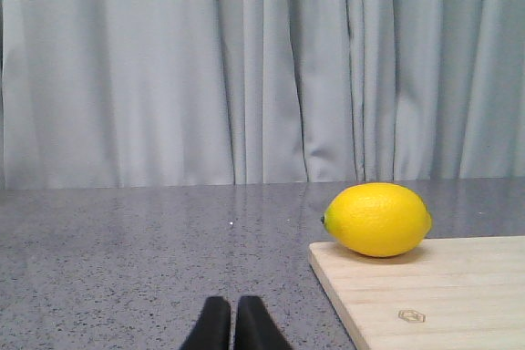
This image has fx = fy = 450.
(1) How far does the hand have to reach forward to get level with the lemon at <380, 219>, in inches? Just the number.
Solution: 9.4
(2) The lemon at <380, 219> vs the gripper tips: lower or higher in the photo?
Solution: higher
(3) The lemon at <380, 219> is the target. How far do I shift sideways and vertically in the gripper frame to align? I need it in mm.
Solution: right 123, down 71
